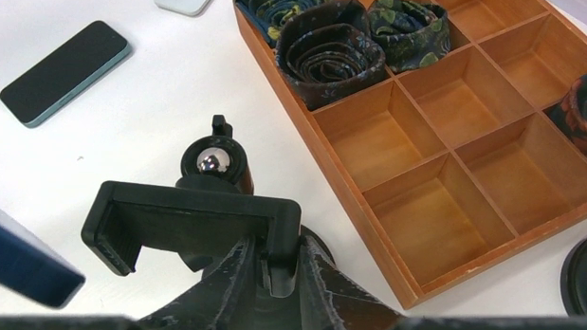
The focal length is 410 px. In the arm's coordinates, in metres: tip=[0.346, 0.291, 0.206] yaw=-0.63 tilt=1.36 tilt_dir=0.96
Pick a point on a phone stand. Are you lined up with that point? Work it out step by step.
Phone stand: at (185, 223)
Spot straight below the gripper: (277, 243)
Offset right in the picture ≈ -0.032 m
Offset up in the picture ≈ 0.005 m
Picture right, in the arm's axes = (cos(yaw), sin(yaw)) = (cos(-0.63), sin(-0.63)) = (0.808, -0.589)
Picture up, in the arm's axes = (-sin(yaw), cos(yaw)) = (0.589, 0.808)
Move = offset right * picture right + offset up * picture up = -0.032 * (0.808, -0.589) + 0.005 * (0.589, 0.808) = (-0.023, 0.023) m
New position = tip + move = (0.346, 0.291) + (-0.023, 0.023) = (0.323, 0.314) m
Length of the move = sqrt((-0.023)^2 + 0.023^2) = 0.033 m
Lined up (within 0.02 m)? 0.033 >= 0.02, so no
